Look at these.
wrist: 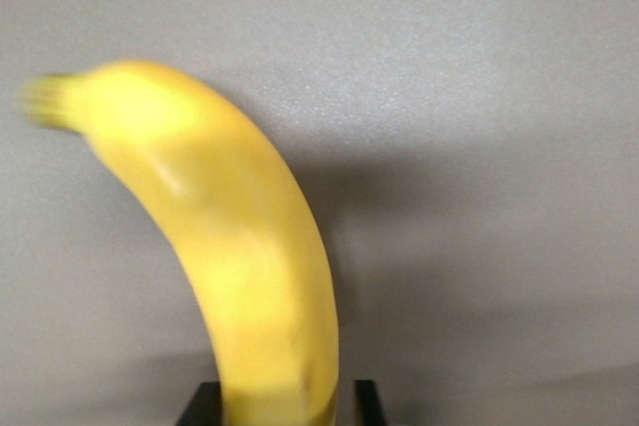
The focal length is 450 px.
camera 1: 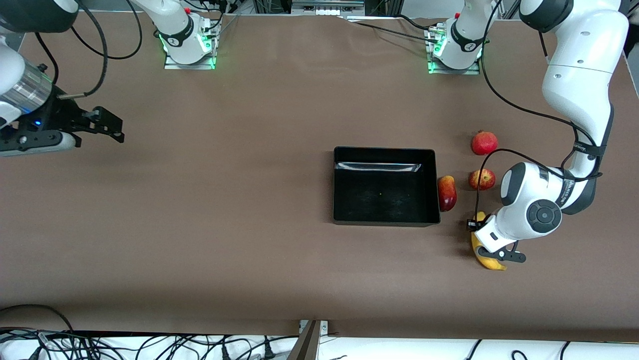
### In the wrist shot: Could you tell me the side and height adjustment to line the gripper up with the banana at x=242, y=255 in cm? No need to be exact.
left by 1, then up by 6

